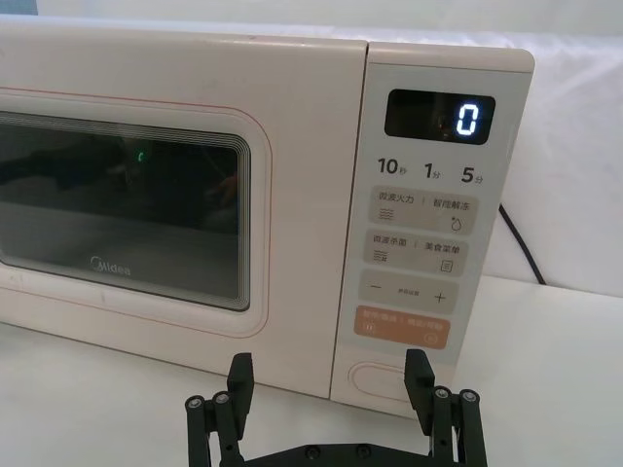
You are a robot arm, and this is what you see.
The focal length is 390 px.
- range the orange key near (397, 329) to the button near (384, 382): 46 mm
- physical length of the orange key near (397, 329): 58 mm
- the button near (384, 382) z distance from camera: 265 mm
